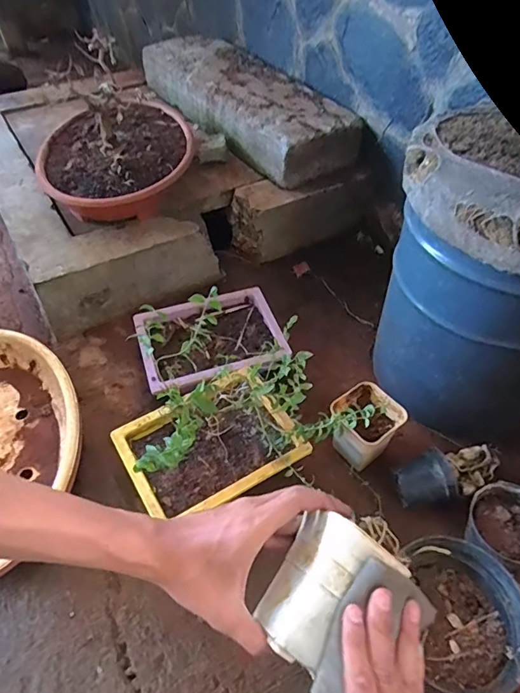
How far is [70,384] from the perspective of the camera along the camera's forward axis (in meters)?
0.684

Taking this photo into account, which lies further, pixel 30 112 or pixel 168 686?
pixel 30 112

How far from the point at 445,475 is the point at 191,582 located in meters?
0.396

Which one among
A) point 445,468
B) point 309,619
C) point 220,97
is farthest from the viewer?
point 220,97

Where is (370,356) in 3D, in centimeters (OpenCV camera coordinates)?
(19.9, 1.9, 83.4)

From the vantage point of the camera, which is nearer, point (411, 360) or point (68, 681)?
point (68, 681)

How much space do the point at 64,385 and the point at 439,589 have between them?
56.1 centimetres

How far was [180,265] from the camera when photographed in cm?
86.9

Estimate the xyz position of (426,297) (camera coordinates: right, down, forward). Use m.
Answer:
(0.215, -0.063, 0.601)

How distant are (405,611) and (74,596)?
1.381ft

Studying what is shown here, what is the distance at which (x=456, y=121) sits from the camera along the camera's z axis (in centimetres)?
57.4

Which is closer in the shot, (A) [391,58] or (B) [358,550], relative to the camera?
(B) [358,550]

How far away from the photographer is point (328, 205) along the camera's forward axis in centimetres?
96.9

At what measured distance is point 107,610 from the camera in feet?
1.852

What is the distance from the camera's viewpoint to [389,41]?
0.835 m

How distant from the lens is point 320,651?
1.131 feet

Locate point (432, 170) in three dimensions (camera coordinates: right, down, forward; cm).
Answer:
(18.8, -19.1, 50.4)

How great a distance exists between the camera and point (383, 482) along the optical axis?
2.272 ft

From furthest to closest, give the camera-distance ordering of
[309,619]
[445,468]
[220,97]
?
[220,97] → [445,468] → [309,619]

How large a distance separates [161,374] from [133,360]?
0.145 metres

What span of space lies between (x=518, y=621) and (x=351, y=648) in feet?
0.891

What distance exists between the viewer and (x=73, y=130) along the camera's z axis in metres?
0.940

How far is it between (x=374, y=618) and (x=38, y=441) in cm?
54.0
